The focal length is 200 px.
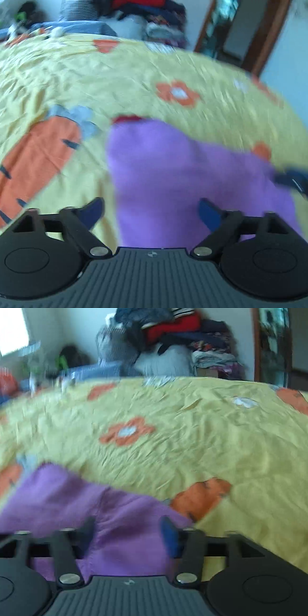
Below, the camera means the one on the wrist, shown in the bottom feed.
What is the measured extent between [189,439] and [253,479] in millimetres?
122

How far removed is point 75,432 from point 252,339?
2226 mm

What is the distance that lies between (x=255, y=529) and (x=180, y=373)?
1788 millimetres

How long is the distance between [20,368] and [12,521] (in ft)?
8.770

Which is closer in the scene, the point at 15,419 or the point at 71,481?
the point at 71,481

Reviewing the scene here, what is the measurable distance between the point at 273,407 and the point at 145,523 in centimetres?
38.3

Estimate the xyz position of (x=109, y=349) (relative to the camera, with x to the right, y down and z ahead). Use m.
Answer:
(-0.394, -1.098, 1.669)

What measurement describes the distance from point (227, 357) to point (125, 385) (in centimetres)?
153.2

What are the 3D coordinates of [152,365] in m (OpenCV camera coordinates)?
(0.008, -0.925, 1.747)

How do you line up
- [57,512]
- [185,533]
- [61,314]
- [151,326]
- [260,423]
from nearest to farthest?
1. [185,533]
2. [57,512]
3. [260,423]
4. [151,326]
5. [61,314]

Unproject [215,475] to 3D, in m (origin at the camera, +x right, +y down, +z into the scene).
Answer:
(0.078, 0.016, 0.241)

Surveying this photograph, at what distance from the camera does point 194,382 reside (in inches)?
20.73

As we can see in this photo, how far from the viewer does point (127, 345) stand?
5.493ft

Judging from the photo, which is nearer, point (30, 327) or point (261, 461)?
point (261, 461)

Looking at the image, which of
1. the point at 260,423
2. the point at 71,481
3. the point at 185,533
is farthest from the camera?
the point at 260,423

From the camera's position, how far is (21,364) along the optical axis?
1915mm

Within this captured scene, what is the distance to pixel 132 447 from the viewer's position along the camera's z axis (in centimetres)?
31.8

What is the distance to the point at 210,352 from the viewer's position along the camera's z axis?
5.285ft

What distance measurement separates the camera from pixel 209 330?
1.566 metres

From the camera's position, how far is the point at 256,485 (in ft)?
0.705

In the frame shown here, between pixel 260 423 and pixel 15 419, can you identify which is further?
pixel 15 419

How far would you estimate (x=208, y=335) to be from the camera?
156.4cm

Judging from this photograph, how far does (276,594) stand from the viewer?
0.042 metres
